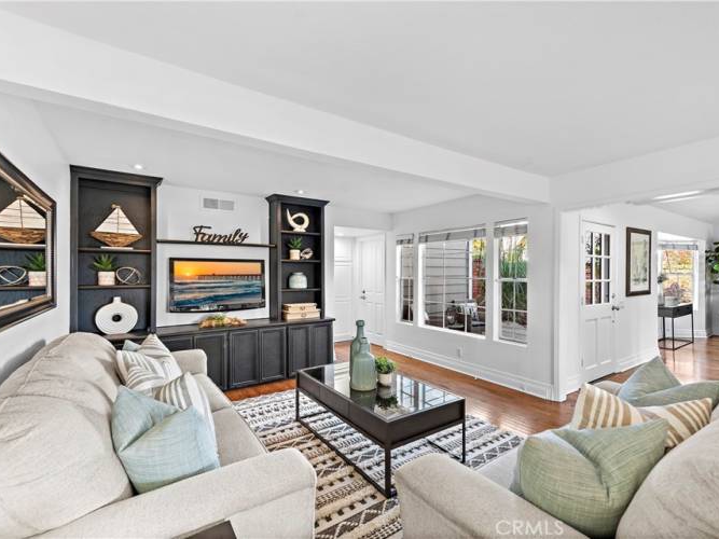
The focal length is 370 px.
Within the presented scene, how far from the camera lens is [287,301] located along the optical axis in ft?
16.4

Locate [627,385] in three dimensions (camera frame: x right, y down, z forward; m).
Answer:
(1.23, 0.53, 1.66)

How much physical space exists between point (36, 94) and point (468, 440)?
10.6 ft

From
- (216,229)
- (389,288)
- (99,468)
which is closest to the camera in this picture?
(99,468)

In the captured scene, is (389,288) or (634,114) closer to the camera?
(634,114)

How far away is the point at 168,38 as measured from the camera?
1.62 metres

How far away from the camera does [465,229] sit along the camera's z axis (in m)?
4.77

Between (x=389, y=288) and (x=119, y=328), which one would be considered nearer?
(x=119, y=328)

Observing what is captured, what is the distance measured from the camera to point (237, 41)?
64.3 inches

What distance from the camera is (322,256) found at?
198 inches

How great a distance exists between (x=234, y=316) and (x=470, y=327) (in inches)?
119

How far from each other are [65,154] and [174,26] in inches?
88.5

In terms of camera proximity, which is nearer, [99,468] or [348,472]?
[99,468]

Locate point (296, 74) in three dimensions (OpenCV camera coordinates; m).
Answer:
(-0.31, -0.99, 1.89)

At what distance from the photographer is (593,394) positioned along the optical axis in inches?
51.8

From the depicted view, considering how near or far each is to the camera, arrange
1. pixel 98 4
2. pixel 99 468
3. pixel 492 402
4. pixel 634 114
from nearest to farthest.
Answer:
pixel 99 468
pixel 98 4
pixel 634 114
pixel 492 402

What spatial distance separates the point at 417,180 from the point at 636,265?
3.91 metres

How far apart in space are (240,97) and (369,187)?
2.30 m

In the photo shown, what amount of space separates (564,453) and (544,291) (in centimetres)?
320

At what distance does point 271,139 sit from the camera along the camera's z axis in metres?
2.14

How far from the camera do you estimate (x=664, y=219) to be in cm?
570

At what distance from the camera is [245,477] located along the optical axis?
1.27 meters

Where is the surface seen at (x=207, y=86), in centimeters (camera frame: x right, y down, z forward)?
(-78, -95, 193)
